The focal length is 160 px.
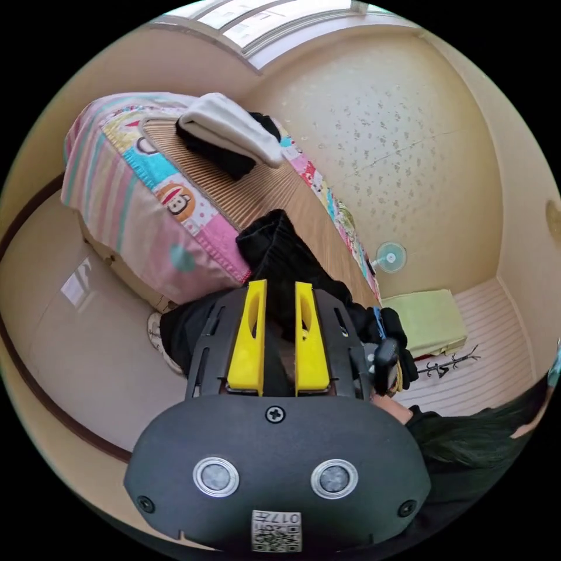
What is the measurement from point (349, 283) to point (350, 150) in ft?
4.235

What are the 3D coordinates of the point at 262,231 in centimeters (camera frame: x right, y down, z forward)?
(-3.9, -9.5, 27.8)

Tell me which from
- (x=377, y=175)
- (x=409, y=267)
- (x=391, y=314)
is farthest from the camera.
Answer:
(x=409, y=267)

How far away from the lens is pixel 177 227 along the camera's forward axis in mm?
207

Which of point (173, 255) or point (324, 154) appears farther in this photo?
point (324, 154)

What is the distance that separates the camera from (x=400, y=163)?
1053mm

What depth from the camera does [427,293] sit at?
1904 millimetres

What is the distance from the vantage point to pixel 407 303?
2011mm

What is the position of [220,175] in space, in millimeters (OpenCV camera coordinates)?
(-135, -233, 287)

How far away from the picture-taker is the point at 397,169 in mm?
1108

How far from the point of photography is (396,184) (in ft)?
3.962

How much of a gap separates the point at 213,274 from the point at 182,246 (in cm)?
6.8

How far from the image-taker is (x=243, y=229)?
285 mm

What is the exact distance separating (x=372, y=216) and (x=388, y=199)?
25.6cm

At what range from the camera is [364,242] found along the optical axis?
1.719 metres

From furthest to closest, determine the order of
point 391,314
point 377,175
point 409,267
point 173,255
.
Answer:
point 409,267
point 377,175
point 391,314
point 173,255

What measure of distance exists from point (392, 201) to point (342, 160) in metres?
0.649

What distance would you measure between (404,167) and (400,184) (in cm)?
18.7

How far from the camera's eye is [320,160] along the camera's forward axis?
4.095ft

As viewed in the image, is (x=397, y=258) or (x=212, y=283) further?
(x=397, y=258)

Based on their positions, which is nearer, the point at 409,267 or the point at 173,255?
the point at 173,255

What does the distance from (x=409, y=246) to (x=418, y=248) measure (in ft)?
0.436

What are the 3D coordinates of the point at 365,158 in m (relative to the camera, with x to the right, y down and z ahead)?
(0.751, -1.181, 1.132)
